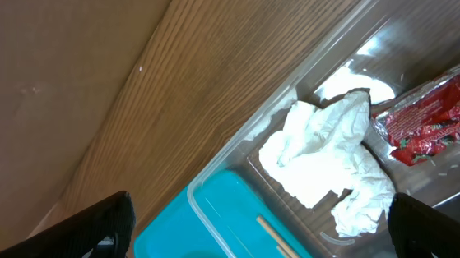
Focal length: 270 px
Using clock directions with 12 straight ahead, is the white napkin located at 314,158 nearer 3 o'clock or 9 o'clock for someone behind the camera facing the same way?
[A] 9 o'clock
[B] 3 o'clock

[B]

Say someone nudges the red wrapper straight toward the middle of the picture. Would it slide left or right?
[A] left
[B] right

[A]

